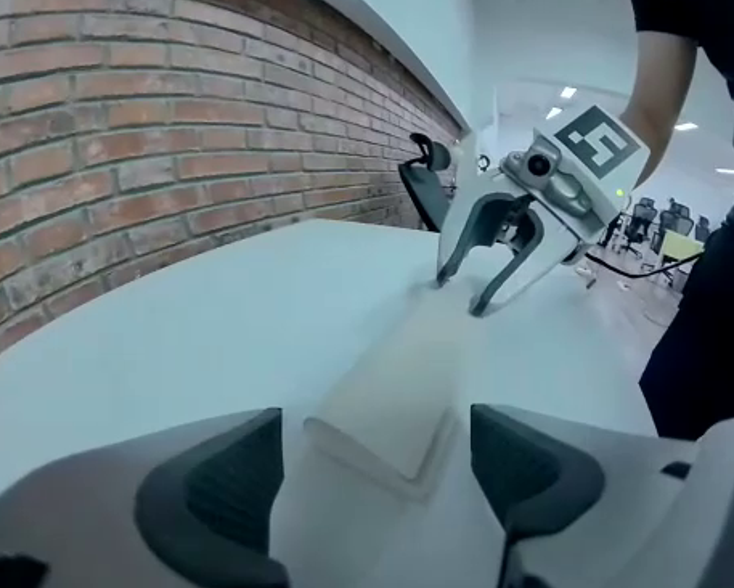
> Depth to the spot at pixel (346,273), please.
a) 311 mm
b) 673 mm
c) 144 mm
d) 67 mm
a)
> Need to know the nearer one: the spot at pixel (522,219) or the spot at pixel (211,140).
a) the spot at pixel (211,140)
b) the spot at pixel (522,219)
b)
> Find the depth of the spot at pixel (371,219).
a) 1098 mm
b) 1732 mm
a)
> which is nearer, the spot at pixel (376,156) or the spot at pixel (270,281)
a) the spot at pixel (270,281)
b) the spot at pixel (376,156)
a)
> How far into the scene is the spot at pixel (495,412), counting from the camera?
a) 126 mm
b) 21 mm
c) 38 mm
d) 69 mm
d)
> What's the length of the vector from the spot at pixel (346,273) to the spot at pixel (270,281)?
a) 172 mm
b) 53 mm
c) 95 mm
c)
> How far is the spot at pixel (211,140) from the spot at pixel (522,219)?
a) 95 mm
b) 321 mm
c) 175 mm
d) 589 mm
d)
